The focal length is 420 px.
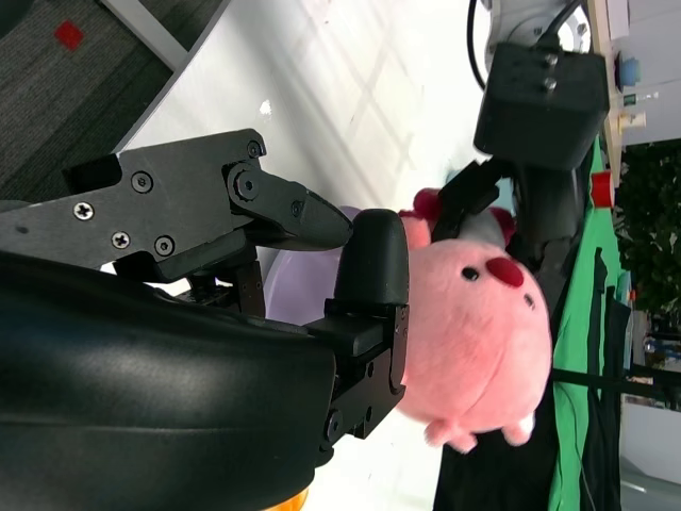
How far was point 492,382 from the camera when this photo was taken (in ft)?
0.786

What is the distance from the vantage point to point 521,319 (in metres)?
0.239

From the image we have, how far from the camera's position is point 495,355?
0.772ft

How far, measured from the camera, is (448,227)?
315 mm

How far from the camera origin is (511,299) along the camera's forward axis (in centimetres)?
23.8

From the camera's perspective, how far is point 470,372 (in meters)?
0.239

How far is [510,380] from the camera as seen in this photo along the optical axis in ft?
0.784

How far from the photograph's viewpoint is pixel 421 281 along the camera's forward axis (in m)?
0.245
